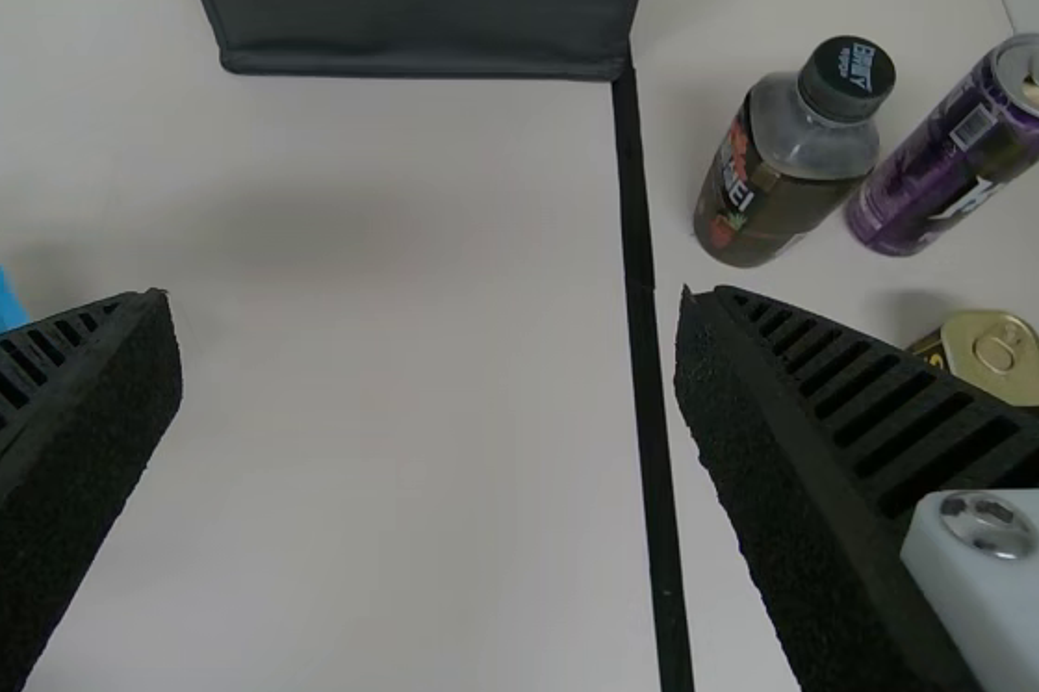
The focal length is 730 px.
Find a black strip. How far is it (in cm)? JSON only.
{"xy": [633, 188], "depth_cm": 50.7}
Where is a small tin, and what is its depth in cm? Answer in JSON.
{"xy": [987, 347], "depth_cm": 41.3}
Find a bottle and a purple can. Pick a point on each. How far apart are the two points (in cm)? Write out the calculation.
Bottle: pixel (798, 147), depth ≈ 36.9 cm
Purple can: pixel (1008, 114), depth ≈ 36.1 cm
Offset across the image ≈ 10.4 cm
Depth offset = 36.9 − 36.1 = 0.8 cm
Distance = √(offset across the image² + depth offset²) = √(10.4² + 0.8²) = 10.4 cm
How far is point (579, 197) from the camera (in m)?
0.50
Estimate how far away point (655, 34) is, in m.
0.57
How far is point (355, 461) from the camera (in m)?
0.43
